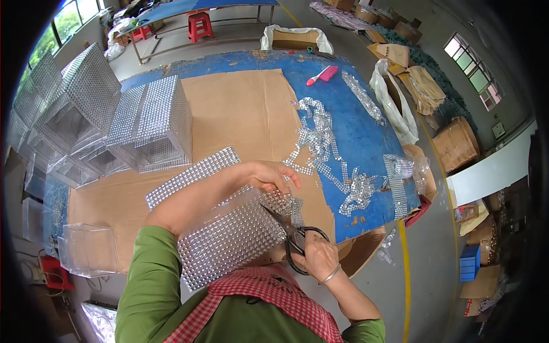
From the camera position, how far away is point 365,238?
1138 mm

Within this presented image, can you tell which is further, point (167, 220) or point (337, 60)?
point (337, 60)

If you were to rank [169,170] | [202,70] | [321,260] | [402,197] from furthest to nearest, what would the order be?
[202,70], [402,197], [169,170], [321,260]

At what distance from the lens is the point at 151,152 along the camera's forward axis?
611 millimetres

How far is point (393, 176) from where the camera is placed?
2.406ft

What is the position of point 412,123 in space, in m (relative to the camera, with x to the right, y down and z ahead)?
(1.030, -0.375, 0.952)

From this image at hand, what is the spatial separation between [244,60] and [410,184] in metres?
1.191

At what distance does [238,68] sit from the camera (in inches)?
33.25

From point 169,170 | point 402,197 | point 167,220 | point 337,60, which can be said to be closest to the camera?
point 167,220

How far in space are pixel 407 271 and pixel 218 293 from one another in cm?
185.4

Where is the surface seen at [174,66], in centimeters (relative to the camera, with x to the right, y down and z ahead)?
(-59.2, -64.8, 79.3)

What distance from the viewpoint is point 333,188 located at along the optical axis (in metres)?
0.696

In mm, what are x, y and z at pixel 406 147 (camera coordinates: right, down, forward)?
(863, -174, 882)

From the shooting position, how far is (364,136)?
79.9 cm

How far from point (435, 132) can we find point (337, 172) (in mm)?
2870

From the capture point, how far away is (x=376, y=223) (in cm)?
66.7

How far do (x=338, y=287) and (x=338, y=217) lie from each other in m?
0.415

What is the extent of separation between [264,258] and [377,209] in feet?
1.742

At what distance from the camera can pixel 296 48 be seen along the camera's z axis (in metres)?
1.182

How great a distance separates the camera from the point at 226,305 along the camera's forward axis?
0.622 feet

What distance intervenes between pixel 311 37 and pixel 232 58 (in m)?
0.875

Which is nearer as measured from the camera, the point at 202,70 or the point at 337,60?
the point at 202,70

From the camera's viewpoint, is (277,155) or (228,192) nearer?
(228,192)
